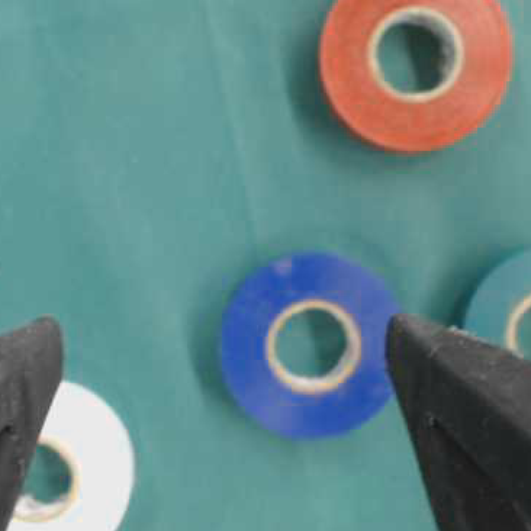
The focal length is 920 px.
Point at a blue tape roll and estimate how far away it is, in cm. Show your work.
Location: (298, 406)
Endpoints: (301, 438), (314, 252)
Span in the image = √((314 - 301)² + (438 - 252)²) = 186 px
Actual span ≈ 7.4 cm
Distance from the camera = focal length · actual span / span in the image = 920 · 7.4 / 186 = 36.6 cm
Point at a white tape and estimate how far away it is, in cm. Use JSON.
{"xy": [81, 428], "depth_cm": 37.0}
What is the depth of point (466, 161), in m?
0.376
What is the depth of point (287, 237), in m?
0.380
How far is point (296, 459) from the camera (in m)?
0.388
